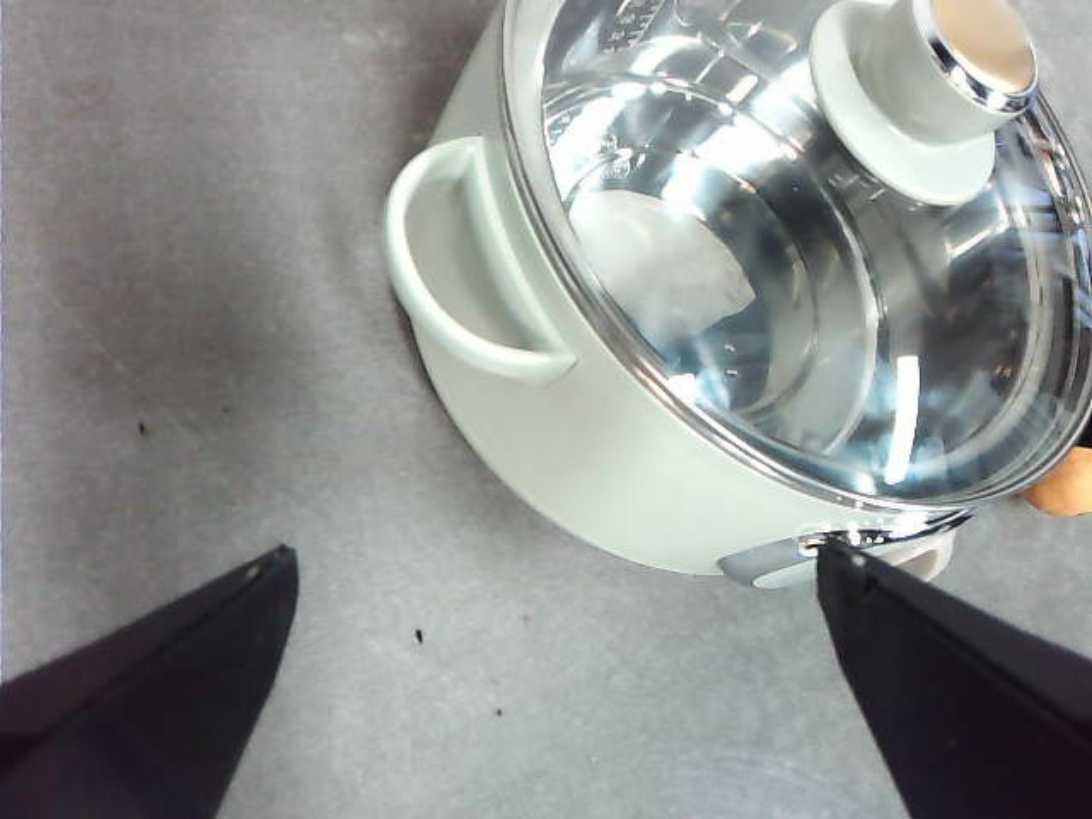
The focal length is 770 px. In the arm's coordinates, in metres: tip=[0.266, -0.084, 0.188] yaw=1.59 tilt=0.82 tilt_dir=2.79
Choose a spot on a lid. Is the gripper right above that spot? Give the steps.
Lid: at (877, 342)
Going straight down, the gripper lands at: (384, 658)
Offset right in the picture ≈ 0.194 m
Offset up in the picture ≈ 0.132 m
Picture right, in the arm's axes = (cos(yaw), sin(yaw)) = (cos(1.59), sin(1.59)) = (-0.019, 1.000)
Picture up, in the arm's axes = (-sin(yaw), cos(yaw)) = (-1.000, -0.019)
Move = offset right × picture right + offset up × picture up = 0.194 × (-0.019, 1.000) + 0.132 × (-1.000, -0.019) = (-0.136, 0.191) m
New position = tip + move = (0.266, -0.084) + (-0.136, 0.191) = (0.130, 0.107) m
Length of the move = √((-0.136)² + 0.191²) = 0.234 m
Lined up (within 0.02 m)? 0.234 ≥ 0.02, so no
